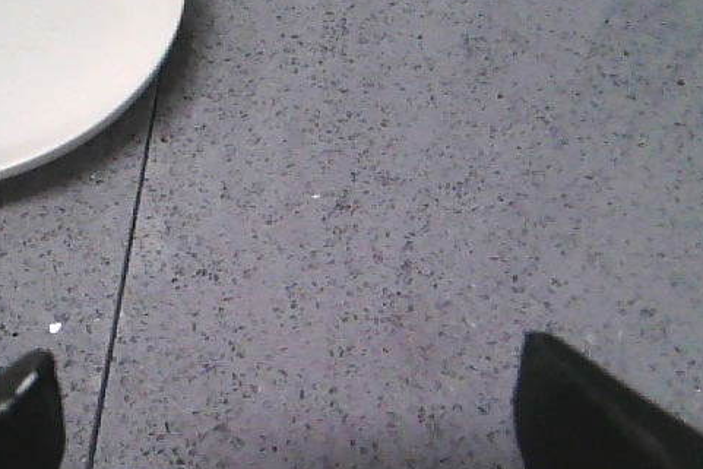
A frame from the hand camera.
Operator: In the image seen by the wrist camera, must the arm shift upward or downward to aim at the plate at (3, 0)?
Robot: up
Operator: Forward gap along the gripper's axis between gripper tips and the plate at (3, 0) (inches)? Just the number.
Robot: 10.1
Operator: The plate at (3, 0): left or right of the hand?
Robot: left
